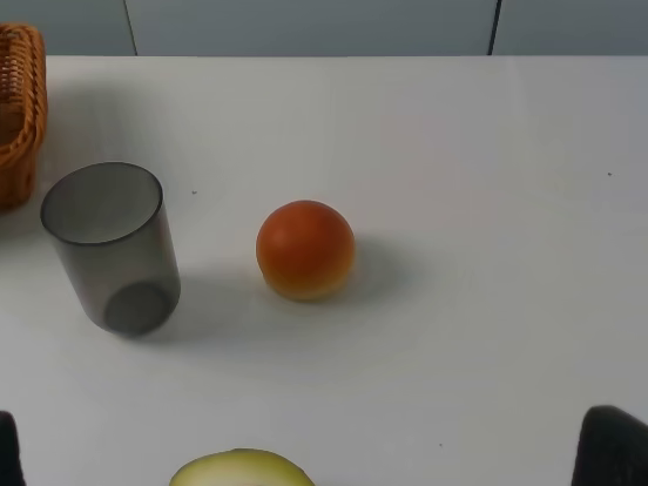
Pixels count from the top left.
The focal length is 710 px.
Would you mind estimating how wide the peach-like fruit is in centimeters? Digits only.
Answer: 6.3
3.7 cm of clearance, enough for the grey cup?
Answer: Nope
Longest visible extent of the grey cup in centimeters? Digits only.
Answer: 11.0
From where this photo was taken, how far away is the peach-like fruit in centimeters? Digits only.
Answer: 43.7
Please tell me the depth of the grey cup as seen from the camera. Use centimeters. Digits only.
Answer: 38.2
